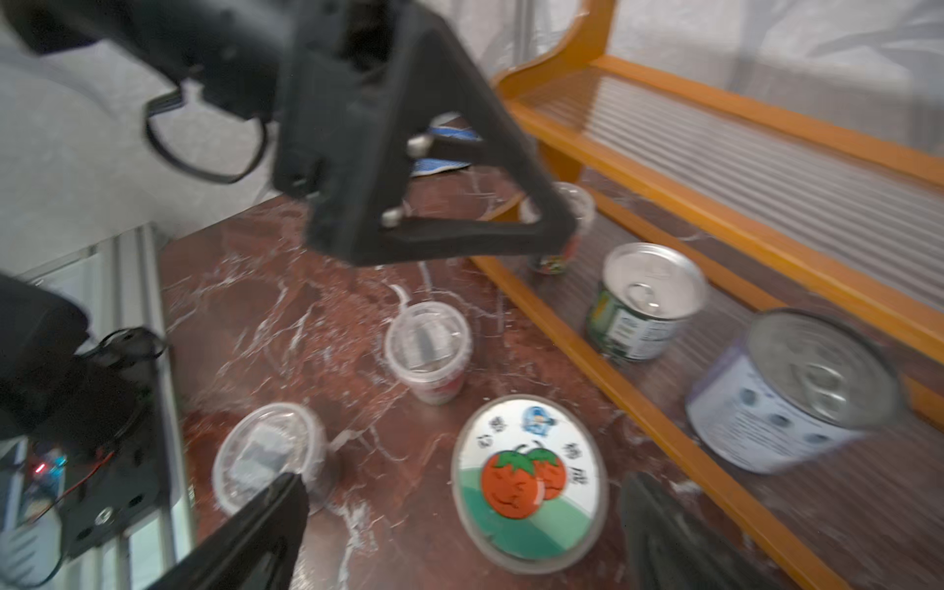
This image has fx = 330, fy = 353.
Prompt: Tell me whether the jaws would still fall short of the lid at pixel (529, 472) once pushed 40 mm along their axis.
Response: Yes

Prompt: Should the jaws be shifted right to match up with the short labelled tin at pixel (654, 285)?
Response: Yes

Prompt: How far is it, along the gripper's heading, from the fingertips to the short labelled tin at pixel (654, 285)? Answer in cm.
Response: 17.9 cm

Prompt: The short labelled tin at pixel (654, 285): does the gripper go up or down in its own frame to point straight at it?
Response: Down

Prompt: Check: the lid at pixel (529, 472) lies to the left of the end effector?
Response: No

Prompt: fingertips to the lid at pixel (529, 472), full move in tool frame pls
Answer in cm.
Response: Right by 3.7 cm, down by 7.5 cm, forward by 6.1 cm

